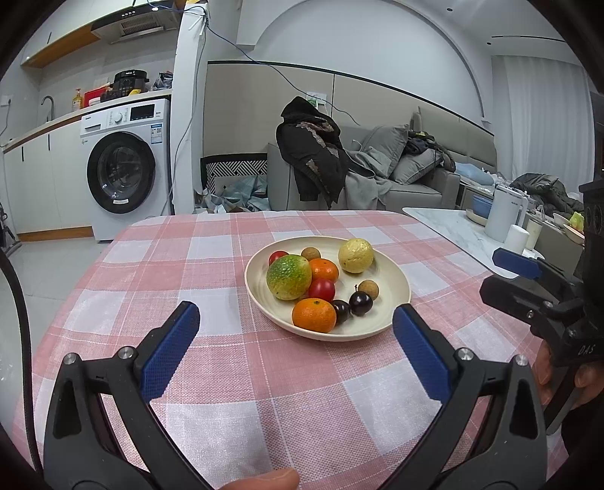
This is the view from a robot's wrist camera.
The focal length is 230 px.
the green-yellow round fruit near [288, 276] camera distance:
0.230m.
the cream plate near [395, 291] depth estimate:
0.264m.
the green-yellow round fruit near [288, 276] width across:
0.047m.
